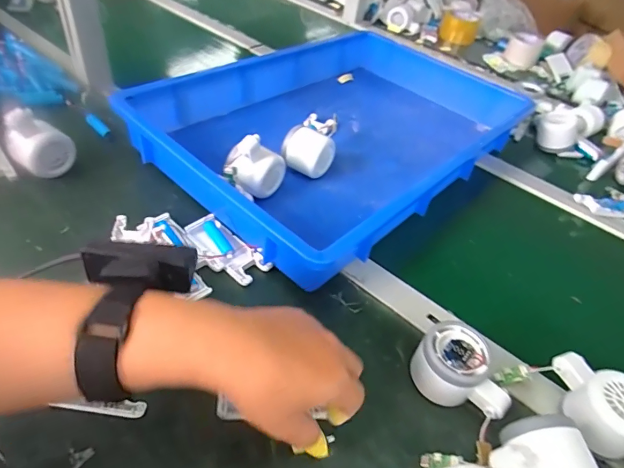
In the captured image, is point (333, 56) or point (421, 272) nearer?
point (421, 272)

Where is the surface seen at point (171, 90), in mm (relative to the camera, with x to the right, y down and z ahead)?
(-190, -192, 561)

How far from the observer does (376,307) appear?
0.441 m

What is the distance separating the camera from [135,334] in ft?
0.770

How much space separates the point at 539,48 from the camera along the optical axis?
0.985 metres

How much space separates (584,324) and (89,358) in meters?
0.600

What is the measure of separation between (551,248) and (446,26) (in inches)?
27.55

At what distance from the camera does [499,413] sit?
0.345 m

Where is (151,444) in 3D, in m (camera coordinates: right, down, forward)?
(-0.123, 0.161, 0.319)

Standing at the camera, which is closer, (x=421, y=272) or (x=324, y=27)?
(x=421, y=272)

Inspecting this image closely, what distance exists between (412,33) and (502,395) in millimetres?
943

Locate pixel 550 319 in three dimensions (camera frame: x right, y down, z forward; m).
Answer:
(0.318, 0.114, 0.554)

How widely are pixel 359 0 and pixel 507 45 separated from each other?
0.375 metres

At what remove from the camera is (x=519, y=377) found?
1.263 feet

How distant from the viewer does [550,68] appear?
98.0 centimetres

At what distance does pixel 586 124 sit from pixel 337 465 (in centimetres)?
73.5

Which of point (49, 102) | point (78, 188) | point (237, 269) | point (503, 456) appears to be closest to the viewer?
point (503, 456)

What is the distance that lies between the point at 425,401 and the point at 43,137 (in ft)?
1.630

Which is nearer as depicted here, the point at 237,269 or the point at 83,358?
the point at 83,358

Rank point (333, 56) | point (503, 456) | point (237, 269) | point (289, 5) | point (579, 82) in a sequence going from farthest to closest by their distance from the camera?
point (289, 5) → point (579, 82) → point (333, 56) → point (237, 269) → point (503, 456)

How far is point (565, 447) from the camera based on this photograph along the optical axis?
30.4 cm

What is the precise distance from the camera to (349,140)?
2.098 ft

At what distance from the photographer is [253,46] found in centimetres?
85.6
